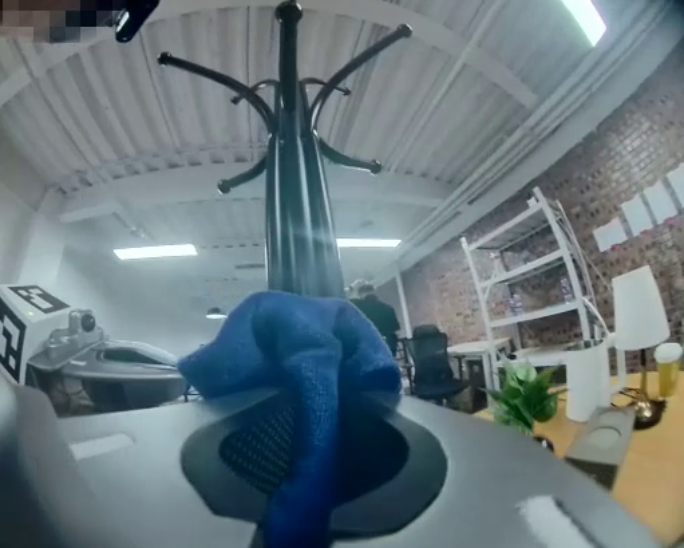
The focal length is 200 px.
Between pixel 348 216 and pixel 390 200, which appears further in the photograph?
pixel 348 216

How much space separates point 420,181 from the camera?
2483 mm

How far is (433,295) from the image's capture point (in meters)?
3.526

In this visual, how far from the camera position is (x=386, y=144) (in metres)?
1.980

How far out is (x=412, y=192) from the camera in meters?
2.372

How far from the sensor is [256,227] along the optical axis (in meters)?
3.023

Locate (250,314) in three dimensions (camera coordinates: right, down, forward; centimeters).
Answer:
(-4.6, 2.0, 9.4)

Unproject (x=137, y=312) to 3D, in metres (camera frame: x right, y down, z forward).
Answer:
(-4.054, 0.739, 2.827)

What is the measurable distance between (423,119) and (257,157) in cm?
169.9

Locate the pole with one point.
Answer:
(297,200)

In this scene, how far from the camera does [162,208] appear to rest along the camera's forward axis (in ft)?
6.744

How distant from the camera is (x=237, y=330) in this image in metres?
0.090

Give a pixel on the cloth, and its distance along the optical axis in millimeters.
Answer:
(292, 374), 86 millimeters

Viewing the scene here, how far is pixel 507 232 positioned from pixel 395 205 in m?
1.648

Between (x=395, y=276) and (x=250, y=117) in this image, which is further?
(x=395, y=276)

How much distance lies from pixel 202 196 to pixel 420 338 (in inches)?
118.71

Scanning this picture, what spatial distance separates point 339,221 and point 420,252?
1677mm

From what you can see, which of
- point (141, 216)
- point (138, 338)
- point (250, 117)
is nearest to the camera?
point (250, 117)

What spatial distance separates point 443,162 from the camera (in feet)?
7.577
